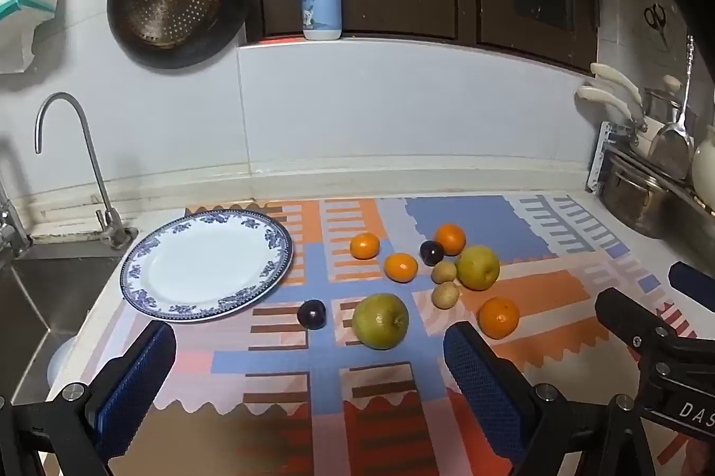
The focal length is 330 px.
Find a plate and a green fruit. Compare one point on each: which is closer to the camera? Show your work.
Plate: at (202, 267), depth ≈ 37.9 cm
Green fruit: at (379, 321), depth ≈ 25.1 cm
Comparison: 25.1 < 37.9
Answer: green fruit
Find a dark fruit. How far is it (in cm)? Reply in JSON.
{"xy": [311, 312], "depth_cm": 28.9}
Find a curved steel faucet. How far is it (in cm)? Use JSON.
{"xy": [117, 235], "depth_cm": 45.3}
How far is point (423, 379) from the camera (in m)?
0.238
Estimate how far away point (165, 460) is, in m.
0.181
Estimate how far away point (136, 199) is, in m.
0.515
